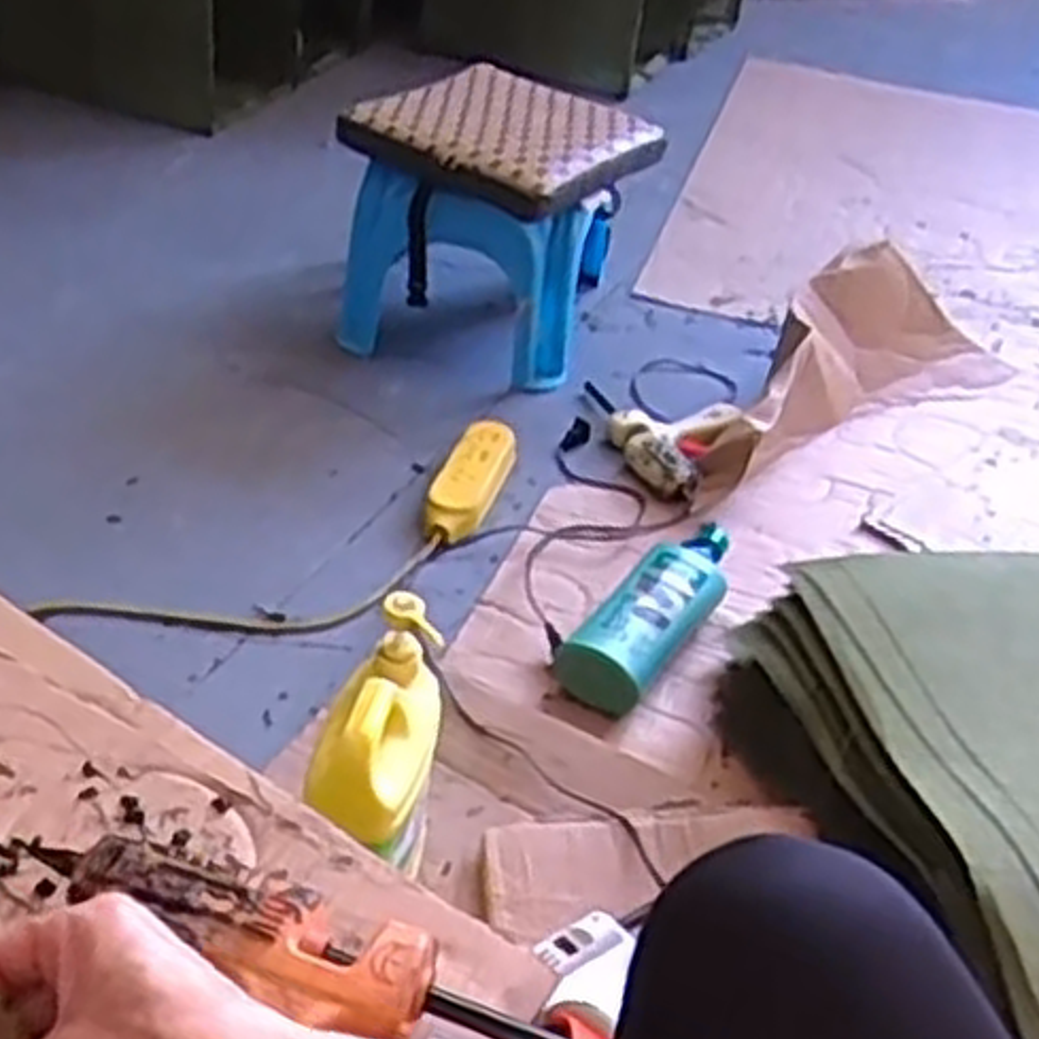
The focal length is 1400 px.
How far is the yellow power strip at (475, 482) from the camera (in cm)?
147.0
